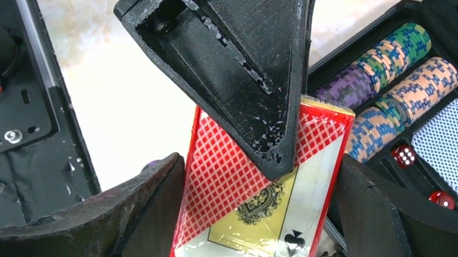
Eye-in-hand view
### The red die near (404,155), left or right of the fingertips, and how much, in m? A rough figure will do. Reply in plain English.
The lateral offset of the red die near (404,155) from the gripper fingertips is 0.14 m right.

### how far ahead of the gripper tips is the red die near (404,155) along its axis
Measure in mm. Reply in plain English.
In the pointing direction, the distance still to close between the jaws and the red die near (404,155) is 93 mm.

